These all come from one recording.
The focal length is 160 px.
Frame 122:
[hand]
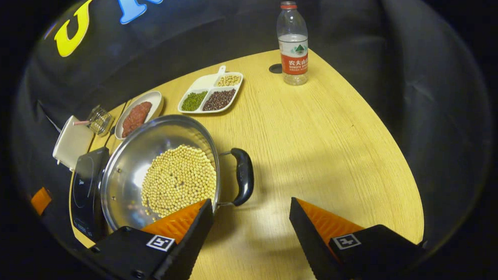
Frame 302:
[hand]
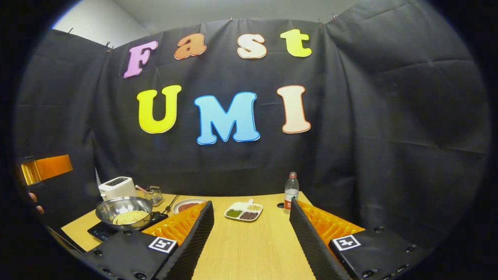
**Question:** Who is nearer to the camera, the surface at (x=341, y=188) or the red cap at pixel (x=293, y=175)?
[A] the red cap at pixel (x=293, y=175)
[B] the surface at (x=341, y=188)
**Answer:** A

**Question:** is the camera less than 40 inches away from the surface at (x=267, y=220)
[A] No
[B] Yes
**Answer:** B

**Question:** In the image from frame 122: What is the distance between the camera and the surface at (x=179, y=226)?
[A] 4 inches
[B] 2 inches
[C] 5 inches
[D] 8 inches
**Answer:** A

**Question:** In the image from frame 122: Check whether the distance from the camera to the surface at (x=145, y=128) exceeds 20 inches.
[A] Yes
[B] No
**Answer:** B

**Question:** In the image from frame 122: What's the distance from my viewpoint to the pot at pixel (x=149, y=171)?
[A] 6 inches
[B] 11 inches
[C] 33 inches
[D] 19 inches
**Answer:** B

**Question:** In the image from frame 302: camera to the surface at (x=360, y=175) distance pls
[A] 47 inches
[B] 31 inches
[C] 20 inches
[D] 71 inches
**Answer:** B

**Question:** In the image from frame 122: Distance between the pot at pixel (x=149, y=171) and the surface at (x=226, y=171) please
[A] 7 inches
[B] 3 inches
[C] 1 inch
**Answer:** A

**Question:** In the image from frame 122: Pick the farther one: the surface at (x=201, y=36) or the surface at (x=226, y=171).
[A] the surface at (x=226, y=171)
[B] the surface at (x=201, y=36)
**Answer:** B

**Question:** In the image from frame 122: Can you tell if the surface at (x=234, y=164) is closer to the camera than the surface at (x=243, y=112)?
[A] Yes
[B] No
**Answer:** A

